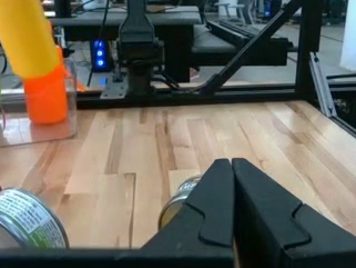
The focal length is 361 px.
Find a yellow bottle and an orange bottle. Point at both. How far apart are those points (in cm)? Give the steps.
Yellow bottle: at (19, 11), depth ~ 52.1 cm
Orange bottle: at (46, 97), depth ~ 58.0 cm
Difference in the image plane ~ 12.4 cm
Depth difference = 58.0 - 52.1 = 5.9 cm
Total distance = sqrt(difference in the image plane**2 + depth difference**2) = sqrt(12.4**2 + 5.9**2) = 13.7 cm
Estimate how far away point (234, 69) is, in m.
0.805
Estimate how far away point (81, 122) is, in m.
0.668
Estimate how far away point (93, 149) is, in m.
0.559
